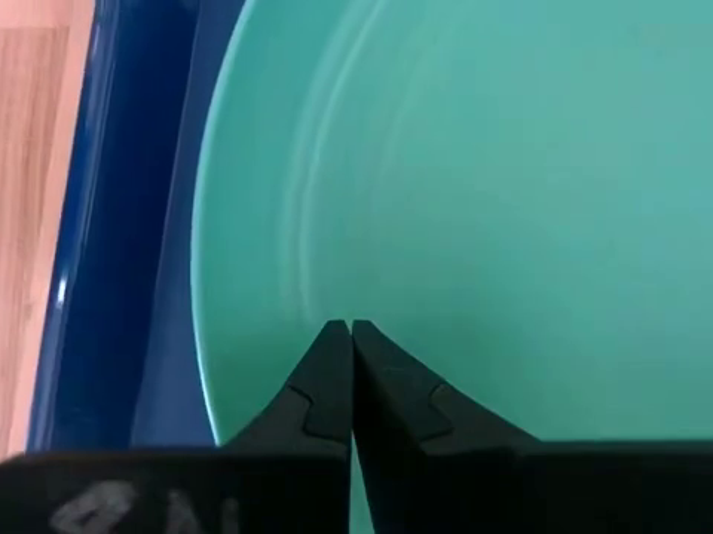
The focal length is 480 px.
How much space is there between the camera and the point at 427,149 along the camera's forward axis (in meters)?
0.129

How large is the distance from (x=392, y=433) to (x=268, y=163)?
0.078 meters

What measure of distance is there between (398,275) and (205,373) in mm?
54

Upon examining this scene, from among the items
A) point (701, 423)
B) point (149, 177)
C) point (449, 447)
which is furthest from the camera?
point (149, 177)

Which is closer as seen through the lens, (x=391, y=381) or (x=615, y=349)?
(x=391, y=381)

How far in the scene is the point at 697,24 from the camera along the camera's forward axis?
122 mm

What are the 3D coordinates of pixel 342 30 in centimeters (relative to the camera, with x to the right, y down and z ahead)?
(-0.4, -6.2, 12.6)

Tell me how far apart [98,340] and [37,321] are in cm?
4.0

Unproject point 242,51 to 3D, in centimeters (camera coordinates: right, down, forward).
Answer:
(-2.8, -5.4, 11.8)

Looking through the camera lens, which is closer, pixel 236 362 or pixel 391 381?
pixel 391 381

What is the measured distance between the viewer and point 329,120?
0.417 feet

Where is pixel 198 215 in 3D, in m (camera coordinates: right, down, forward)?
(-0.040, -0.013, 0.118)

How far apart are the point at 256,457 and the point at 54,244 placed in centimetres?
15.5

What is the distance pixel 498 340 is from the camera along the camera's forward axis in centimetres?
12.3

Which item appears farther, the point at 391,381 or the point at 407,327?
the point at 407,327

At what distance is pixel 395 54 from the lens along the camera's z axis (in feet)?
0.422

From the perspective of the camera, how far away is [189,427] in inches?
5.45

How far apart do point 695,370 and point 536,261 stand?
4.1 cm

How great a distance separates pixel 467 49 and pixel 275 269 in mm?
76

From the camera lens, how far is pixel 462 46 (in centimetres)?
12.9

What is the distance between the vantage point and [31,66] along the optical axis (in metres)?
0.160

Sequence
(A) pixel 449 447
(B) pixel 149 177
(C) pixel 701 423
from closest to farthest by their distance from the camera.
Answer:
(A) pixel 449 447 < (C) pixel 701 423 < (B) pixel 149 177

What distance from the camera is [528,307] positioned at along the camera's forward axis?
12.3 cm
